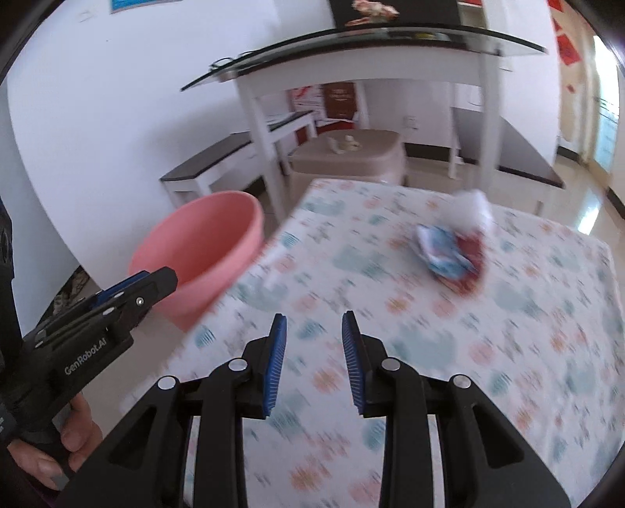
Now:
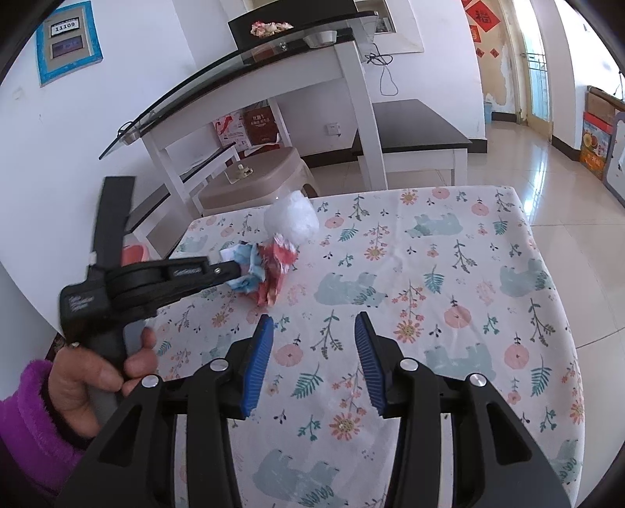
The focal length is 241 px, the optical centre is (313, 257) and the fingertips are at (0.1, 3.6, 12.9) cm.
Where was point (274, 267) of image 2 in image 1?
[476, 261]
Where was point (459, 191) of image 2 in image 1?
[577, 234]
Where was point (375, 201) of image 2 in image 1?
[522, 222]
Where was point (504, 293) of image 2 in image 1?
[603, 329]
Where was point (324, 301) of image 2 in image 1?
[502, 306]
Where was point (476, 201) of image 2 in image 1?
[586, 247]
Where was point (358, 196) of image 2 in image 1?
[509, 212]
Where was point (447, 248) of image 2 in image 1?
[573, 282]
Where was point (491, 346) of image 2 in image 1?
[595, 367]
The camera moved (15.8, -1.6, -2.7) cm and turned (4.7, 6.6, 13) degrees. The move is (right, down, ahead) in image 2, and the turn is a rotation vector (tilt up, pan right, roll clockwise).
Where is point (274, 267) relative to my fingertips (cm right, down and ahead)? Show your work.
In image 1: (476, 261)
Lens distortion: too large to triangulate
Depth by eye ≈ 23.1 cm
Right of the camera = (x − centre x) × depth ÷ focal length = (274 − 313) × 23.1 ÷ 241 = -3.7 cm
Down from the camera = (y − centre y) × depth ÷ focal length = (267 − 257) × 23.1 ÷ 241 = 1.0 cm
Offset = (right, down, depth) − fingertips = (-3.7, 1.0, 23.1) − (0.1, 3.6, 12.9) = (-3.8, -2.6, 10.2) cm
Between the fingers? no
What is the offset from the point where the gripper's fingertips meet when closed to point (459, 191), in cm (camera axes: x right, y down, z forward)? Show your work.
In image 1: (577, 234)
Lens distortion: too large to triangulate
Depth by eye ≈ 25.5 cm
Right of the camera ≈ 18.5 cm
Down from the camera ≈ -8.4 cm
Offset = (right, down, depth) − fingertips = (18.5, -8.4, 25.5) − (0.1, 3.6, 12.9) = (18.4, -12.0, 12.6) cm
Between the fingers? no
